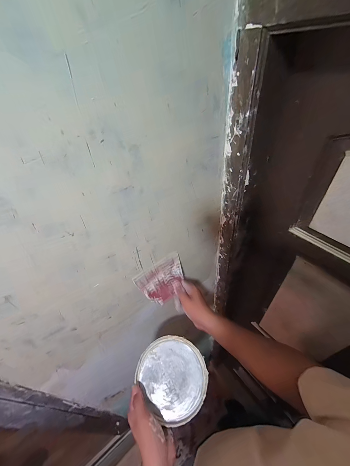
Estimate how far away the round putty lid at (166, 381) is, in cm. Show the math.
Endpoints: (170, 335), (170, 428)
Real span ~ 20.0 cm
Span in the image = 428 - 335 = 93 px
Focal length ~ 200 px
Distance = focal length * real span / span in the image = 200 * 20.0 / 93 = 43.0 cm
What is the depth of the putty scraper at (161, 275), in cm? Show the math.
Endpoints: (135, 286), (179, 258)
Real span ~ 13.0 cm
Span in the image = sqrt((179 - 135)**2 + (286 - 258)**2) = 52 px
Distance = focal length * real span / span in the image = 200 * 13.0 / 52 = 50.0 cm
